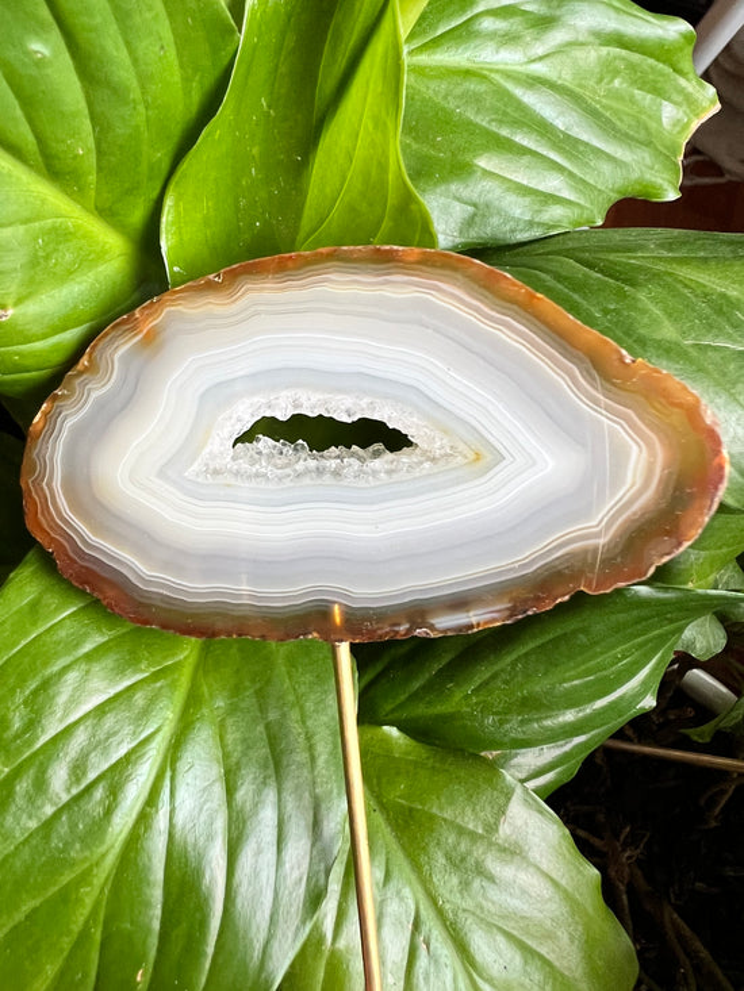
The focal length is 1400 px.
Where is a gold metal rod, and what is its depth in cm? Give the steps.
Pixel: (357, 813)
Endpoints: (341, 642), (374, 988)
Span in pixels = sqrt((374 - 341)**2 + (988 - 642)**2) = 348 px
Physical span ~ 4.6 cm
Depth = focal length * physical span / span in pixels = 1400 * 4.6 / 348 = 18.5 cm
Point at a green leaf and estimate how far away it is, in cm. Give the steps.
Pixel: (466, 886)
Endpoints: (371, 845), (633, 959)
Span in pixels = sqrt((633 - 371)**2 + (959 - 845)**2) = 286 px
Physical span ~ 4.5 cm
Depth = focal length * physical span / span in pixels = 1400 * 4.5 / 286 = 22.0 cm
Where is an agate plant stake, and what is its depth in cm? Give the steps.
Pixel: (359, 518)
Endpoints: (23, 469), (721, 453)
Span in pixels = sqrt((721 - 23)**2 + (469 - 453)**2) = 698 px
Physical span ~ 9.1 cm
Depth = focal length * physical span / span in pixels = 1400 * 9.1 / 698 = 18.3 cm
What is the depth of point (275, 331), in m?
0.184
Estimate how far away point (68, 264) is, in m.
0.196
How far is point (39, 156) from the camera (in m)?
0.188
